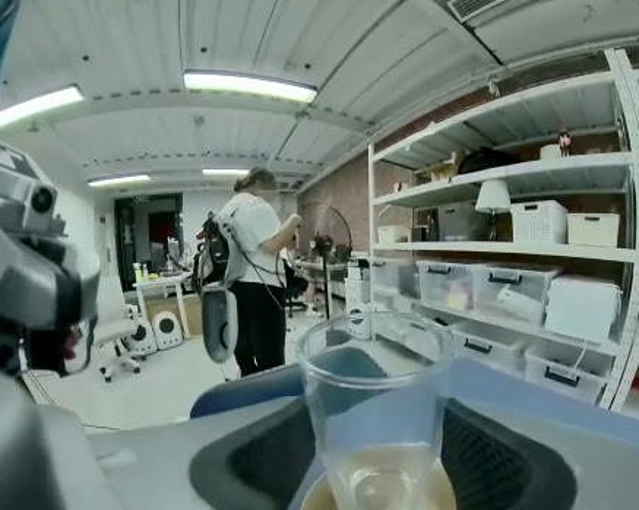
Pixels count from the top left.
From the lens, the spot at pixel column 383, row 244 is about 6.1 ft away.
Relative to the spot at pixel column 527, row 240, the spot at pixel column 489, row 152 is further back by 0.4 ft.
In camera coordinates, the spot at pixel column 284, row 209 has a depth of 18.8 ft.
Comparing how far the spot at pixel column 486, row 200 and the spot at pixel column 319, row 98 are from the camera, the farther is the spot at pixel column 319, row 98.
